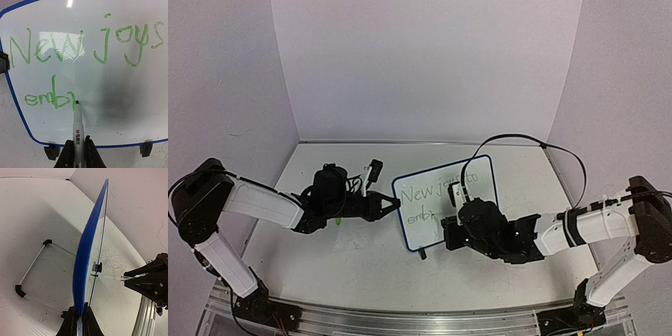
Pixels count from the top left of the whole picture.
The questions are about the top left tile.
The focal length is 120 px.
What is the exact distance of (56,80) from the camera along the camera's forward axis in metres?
0.132

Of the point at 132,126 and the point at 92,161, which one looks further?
the point at 132,126

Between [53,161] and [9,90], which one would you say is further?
[9,90]

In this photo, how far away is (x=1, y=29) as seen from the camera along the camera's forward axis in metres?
0.110

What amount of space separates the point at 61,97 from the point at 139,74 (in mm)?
92

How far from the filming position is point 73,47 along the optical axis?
0.115 metres

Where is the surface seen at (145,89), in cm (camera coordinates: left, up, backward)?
(-7.1, -0.6, -12.6)

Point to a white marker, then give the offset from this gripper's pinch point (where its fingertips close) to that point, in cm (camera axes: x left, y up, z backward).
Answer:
(78,126), offset (0.3, 1.5, -0.8)

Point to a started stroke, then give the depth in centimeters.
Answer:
(51,98), 14.2 centimeters

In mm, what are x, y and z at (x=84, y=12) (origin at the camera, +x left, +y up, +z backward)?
(-1, 67, -101)

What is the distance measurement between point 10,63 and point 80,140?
11.9 cm

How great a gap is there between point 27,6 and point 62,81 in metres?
0.092

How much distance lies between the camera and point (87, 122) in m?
0.151

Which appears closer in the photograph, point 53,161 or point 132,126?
point 132,126

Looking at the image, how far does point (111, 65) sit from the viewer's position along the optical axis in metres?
0.119

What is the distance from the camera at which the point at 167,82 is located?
0.120 metres

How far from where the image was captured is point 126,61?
116 mm

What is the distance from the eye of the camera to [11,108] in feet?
0.841

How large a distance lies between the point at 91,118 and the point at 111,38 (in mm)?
97
